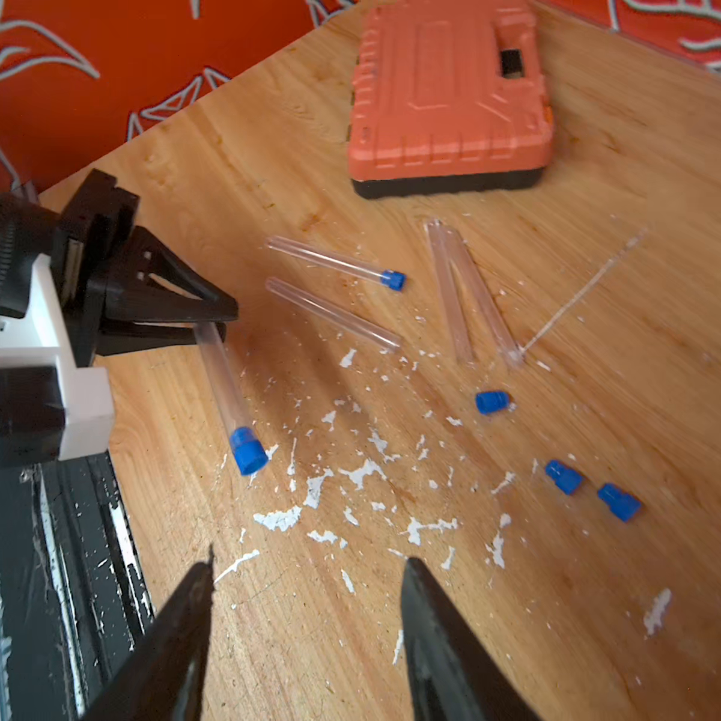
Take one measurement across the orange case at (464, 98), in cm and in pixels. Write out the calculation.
Real size: about 18.8 cm
Edges: (353, 98), (547, 98)
Size in pixels = 547 - 353 = 194 px
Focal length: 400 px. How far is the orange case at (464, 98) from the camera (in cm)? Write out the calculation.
Depth = focal length * real size / size in pixels = 400 * 18.8 / 194 = 38.8 cm
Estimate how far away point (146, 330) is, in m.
0.243
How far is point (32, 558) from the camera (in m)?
0.344
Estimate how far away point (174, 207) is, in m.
0.509
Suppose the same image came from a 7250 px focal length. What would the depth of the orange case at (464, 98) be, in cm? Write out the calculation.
Depth = focal length * real size / size in pixels = 7250 * 18.8 / 194 = 702.6 cm
